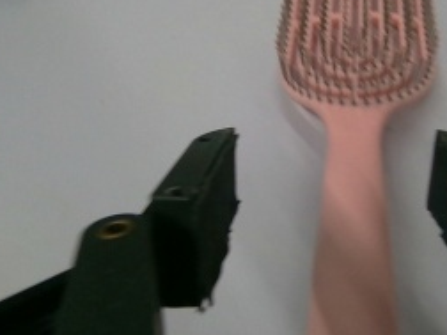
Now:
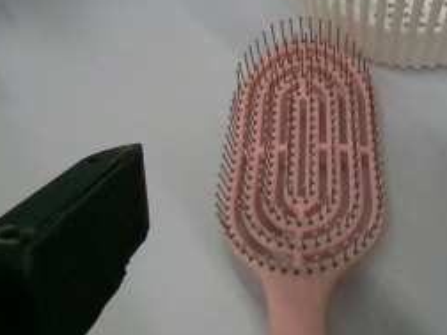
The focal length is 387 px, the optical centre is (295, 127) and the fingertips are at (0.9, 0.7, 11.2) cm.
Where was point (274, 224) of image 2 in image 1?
[330, 72]
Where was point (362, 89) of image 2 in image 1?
out of view
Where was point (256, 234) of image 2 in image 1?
[314, 80]
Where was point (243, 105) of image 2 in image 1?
out of view
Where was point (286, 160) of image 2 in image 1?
[341, 25]
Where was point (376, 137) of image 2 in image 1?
[427, 10]
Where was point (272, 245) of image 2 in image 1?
[329, 86]
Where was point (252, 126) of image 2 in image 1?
[306, 0]
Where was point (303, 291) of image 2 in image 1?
[360, 118]
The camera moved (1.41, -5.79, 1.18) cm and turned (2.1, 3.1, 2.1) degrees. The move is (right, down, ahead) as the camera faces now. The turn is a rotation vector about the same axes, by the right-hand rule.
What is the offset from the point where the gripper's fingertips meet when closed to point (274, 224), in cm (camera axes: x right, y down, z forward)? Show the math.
In image 1: (330, 72)
Lens distortion: small
Corrected for the turn = (330, 72) rotated by (-2.1, -3.1, -2.1) degrees = (307, 86)
Shift in y = 86 - 224 = -138 px
Pixels from centre = 86 - 127 = -41 px
Depth = (focal length × move down - pixels from centre × move ahead) / shift = (387 × (-5.79) - (-41) × 1.18) / (-138) = (-2240.73 - (-48.38)) / (-138) = -2192.35 / (-138) = 15.9 cm
Right of the camera = (x - centre x) × depth / focal length = (274 - 295) × 15.9 / 387 = -0.9 cm
Down from the camera = (y - centre y) × depth / focal length = (224 - 127) × 15.9 / 387 = 4.0 cm
Offset = (right, down, depth) - fingertips = (-0.9, 4.0, 15.9) - (0.9, 0.7, 11.2) = (-1.8, 3.3, 4.7) cm
Between the fingers? no
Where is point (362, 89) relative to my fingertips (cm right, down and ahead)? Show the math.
In image 1: out of view, so can't triangulate
Depth ≈ 19.4 cm
Right of the camera = (x - centre x) × depth / focal length = (362 - 295) × 19.4 / 387 = 3.4 cm
Down from the camera = (y - centre y) × depth / focal length = (89 - 127) × 19.4 / 387 = -1.9 cm
Offset = (right, down, depth) - fingertips = (3.4, -1.9, 19.4) - (0.9, 0.7, 11.2) = (2.5, -2.6, 8.2) cm
Between the fingers? no
